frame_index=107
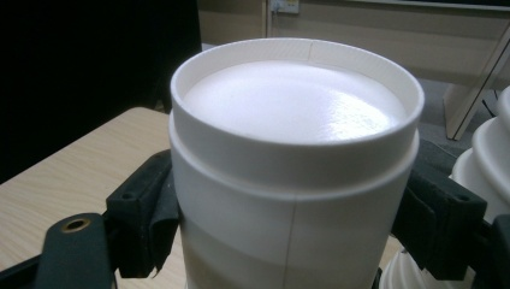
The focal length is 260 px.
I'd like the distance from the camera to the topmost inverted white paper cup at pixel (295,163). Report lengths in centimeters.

4.7 centimeters.

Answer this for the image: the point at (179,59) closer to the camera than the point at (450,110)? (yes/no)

Yes.

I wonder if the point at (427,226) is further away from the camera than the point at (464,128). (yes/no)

No.

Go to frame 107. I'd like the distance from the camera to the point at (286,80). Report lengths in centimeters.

8.0 centimeters.

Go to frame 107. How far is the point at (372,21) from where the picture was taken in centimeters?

132.0 centimeters.

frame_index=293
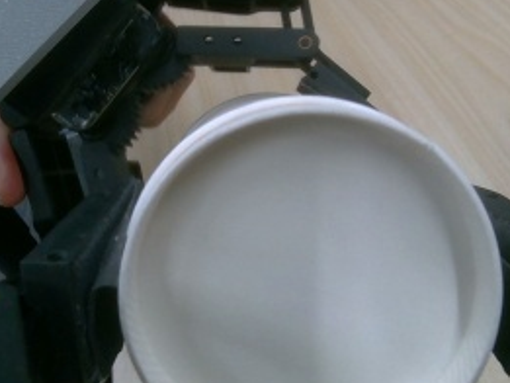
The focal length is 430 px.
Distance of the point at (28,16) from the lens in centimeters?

8.7 centimeters.

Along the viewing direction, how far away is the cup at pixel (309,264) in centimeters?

7.4 centimeters.

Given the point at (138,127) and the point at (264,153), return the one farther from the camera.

The point at (138,127).

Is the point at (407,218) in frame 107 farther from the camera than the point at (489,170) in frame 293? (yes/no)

No.

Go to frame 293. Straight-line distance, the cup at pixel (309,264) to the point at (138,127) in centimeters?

10.1 centimeters.

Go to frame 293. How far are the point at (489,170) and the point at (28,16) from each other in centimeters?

22.0 centimeters.

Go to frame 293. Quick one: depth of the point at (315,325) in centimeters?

7.5 centimeters.

